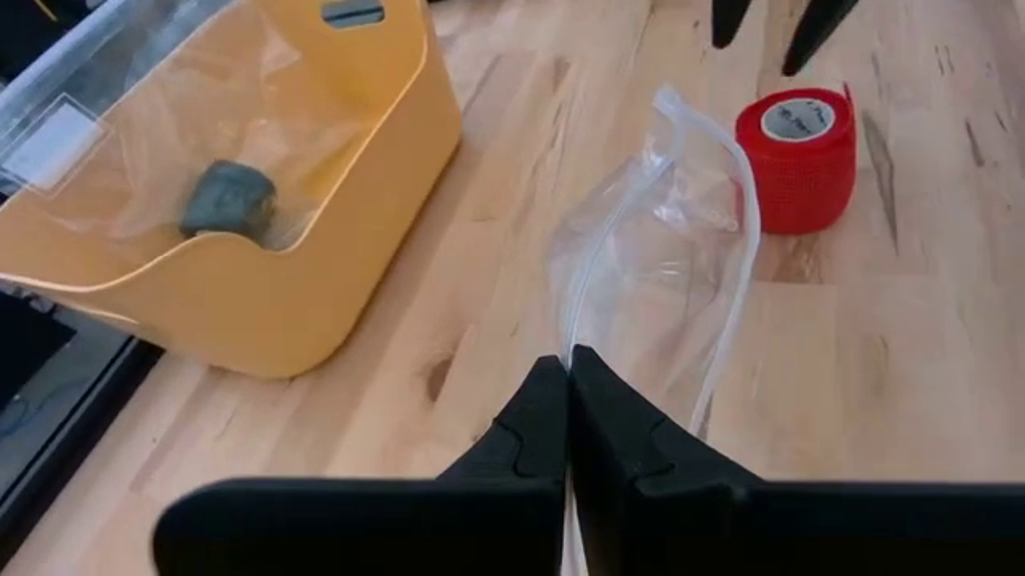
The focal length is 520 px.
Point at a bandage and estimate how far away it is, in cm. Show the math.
Position in the image: (796, 152)
Opposite edges: (790, 89), (810, 232)
Apparent span = √((810 - 790)² + (232 - 89)²) = 144 px
Physical span ≈ 6.8 cm
Distance = focal length · physical span / apparent span = 520 · 6.8 / 144 = 24.6 cm
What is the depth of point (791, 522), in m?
0.035
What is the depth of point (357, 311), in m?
0.314
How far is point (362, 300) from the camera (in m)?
0.317
